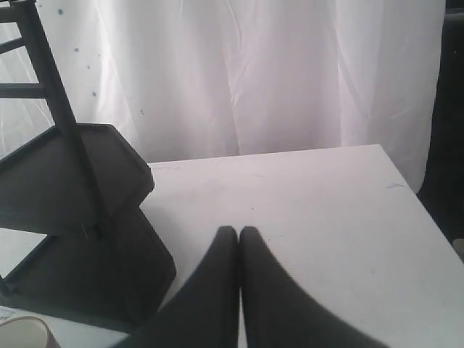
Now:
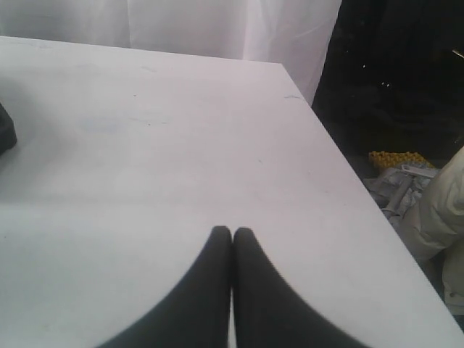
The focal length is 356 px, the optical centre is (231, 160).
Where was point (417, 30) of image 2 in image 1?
out of view
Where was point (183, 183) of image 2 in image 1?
hidden
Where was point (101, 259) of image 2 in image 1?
out of view
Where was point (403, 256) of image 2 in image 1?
out of view
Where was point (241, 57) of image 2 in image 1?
[339, 143]
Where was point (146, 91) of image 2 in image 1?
[260, 199]
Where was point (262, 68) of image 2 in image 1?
[362, 151]
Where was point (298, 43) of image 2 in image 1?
[395, 122]
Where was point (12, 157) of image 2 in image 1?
[172, 288]
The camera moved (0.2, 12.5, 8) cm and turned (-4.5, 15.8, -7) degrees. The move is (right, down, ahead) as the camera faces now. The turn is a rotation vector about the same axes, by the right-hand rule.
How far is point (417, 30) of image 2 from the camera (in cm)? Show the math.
In image 1: out of view, so can't triangulate
Depth by eye ≈ 162.1 cm
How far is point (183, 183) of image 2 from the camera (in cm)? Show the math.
In image 1: hidden, so can't triangulate
Depth by eye ≈ 38.8 cm
